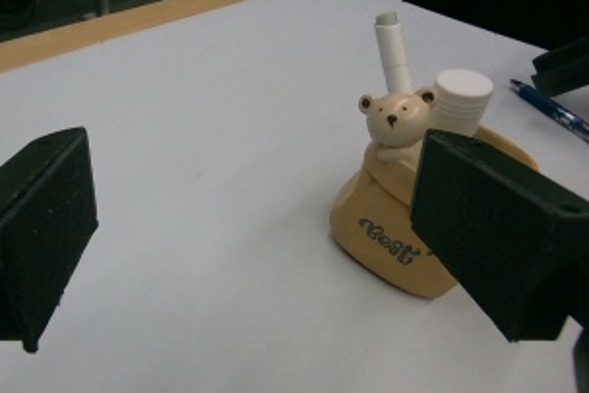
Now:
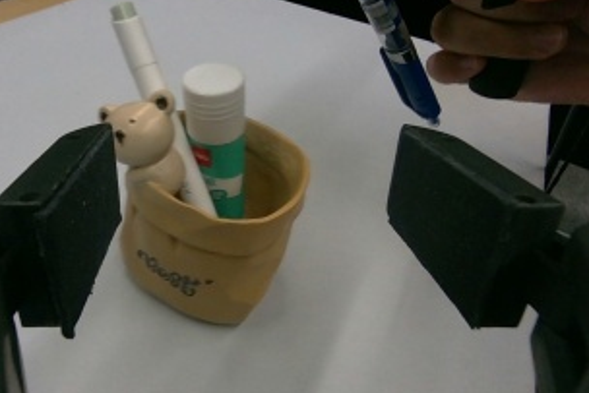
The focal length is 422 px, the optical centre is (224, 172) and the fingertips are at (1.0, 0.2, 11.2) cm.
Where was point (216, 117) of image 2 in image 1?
[462, 114]
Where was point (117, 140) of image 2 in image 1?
[387, 123]
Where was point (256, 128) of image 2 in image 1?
[483, 131]
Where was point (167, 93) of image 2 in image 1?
[432, 90]
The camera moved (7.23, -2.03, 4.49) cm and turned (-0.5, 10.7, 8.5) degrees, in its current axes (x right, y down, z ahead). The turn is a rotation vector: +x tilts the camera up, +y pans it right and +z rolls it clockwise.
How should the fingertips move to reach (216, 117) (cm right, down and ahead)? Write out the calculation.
In image 1: (462, 114)
Lens distortion: small
With the camera's turn undone = (462, 114) rotated by (0.5, -10.7, -8.5) degrees = (357, 89)
Shift in x = 357 - 216 = 141 px
Pixels from centre = 357 - 224 = 133 px
Depth = (focal length × move right - pixels from centre × move ahead) / shift = (422 × 7.23 - 133 × 4.49) / 141 = (3051.06 - 597.17) / 141 = 2453.89 / 141 = 17.4 cm
Right of the camera = (x - centre x) × depth / focal length = (216 - 224) × 17.4 / 422 = -0.3 cm
Down from the camera = (y - centre y) × depth / focal length = (117 - 172) × 17.4 / 422 = -2.3 cm
From the fingertips = (right, down, depth) - fingertips = (-0.3, -2.3, 17.4) - (1.0, 0.2, 11.2) = (-1.3, -2.5, 6.2) cm
Between the fingers? no
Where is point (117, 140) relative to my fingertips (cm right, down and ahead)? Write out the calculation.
In image 1: (387, 123)
Lens distortion: small
With the camera's turn undone = (387, 123) rotated by (0.5, -10.7, -8.5) degrees = (293, 105)
Shift in x = 293 - 117 = 176 px
Pixels from centre = 293 - 224 = 69 px
Depth = (focal length × move right - pixels from centre × move ahead) / shift = (422 × 7.23 - 69 × 4.49) / 176 = (3051.06 - 309.81) / 176 = 2741.25 / 176 = 15.6 cm
Right of the camera = (x - centre x) × depth / focal length = (117 - 224) × 15.6 / 422 = -4.0 cm
Down from the camera = (y - centre y) × depth / focal length = (140 - 172) × 15.6 / 422 = -1.2 cm
From the fingertips = (right, down, depth) - fingertips = (-4.0, -1.2, 15.6) - (1.0, 0.2, 11.2) = (-5.0, -1.4, 4.4) cm
Between the fingers? no
